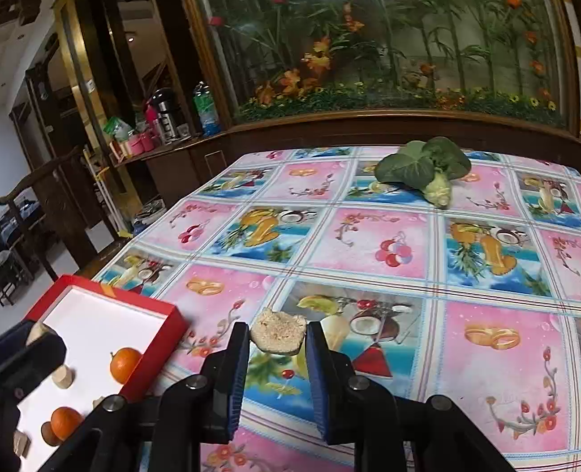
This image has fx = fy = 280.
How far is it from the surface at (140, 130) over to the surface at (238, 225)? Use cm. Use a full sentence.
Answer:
The surface at (238, 225) lies at a distance from the surface at (140, 130) of about 182.8 centimeters.
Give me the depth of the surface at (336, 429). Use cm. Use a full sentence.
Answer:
The surface at (336, 429) appears at a camera distance of 6.1 centimeters.
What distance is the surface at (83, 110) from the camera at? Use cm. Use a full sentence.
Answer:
In this image, the depth of the surface at (83, 110) is roughly 163.0 centimeters.
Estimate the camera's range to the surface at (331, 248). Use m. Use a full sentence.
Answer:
The distance between the lens and the surface at (331, 248) is 0.305 meters.
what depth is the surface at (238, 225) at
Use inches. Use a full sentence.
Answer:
In camera coordinates, the surface at (238, 225) has a depth of 15.6 inches.
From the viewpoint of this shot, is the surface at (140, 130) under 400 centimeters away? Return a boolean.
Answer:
True
